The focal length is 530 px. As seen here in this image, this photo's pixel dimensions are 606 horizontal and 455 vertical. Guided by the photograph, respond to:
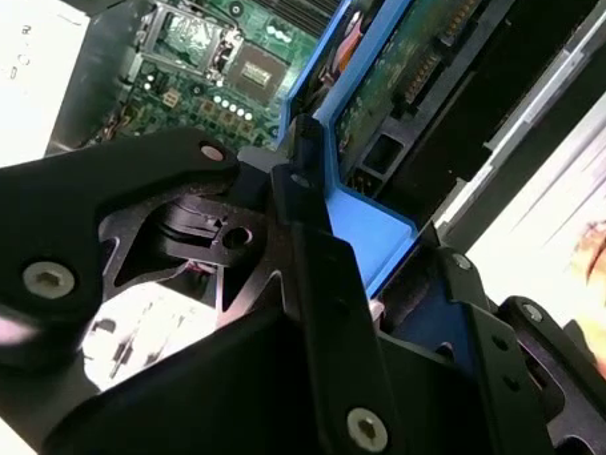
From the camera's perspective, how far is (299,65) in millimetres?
430

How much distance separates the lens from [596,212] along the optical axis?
50.9cm

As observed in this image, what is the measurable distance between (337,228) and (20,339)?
0.080m

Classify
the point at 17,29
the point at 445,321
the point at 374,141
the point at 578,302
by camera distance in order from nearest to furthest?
the point at 445,321 → the point at 374,141 → the point at 17,29 → the point at 578,302

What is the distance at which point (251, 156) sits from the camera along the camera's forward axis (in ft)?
0.418

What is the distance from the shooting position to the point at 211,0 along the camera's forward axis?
0.404m

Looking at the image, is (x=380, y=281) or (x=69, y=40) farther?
(x=69, y=40)

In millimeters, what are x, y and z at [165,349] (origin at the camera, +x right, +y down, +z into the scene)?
(-155, 138, 605)

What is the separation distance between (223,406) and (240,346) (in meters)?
0.011

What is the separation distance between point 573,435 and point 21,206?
104 mm

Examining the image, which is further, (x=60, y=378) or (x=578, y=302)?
(x=578, y=302)

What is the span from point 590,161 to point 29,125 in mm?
465

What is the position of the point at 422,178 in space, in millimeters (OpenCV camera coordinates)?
(31, -13, 135)

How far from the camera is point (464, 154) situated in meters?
0.131

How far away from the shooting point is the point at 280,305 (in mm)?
90

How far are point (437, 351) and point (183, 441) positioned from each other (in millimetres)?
60

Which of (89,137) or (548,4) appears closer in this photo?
(548,4)

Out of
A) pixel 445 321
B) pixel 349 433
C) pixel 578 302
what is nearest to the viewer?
pixel 349 433

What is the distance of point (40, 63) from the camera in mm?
295

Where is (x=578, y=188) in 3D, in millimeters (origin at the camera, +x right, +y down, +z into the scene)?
(266, -38, 497)

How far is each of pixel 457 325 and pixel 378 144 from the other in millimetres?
52

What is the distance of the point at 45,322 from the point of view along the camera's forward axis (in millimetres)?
64

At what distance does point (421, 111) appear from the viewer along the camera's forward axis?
127mm
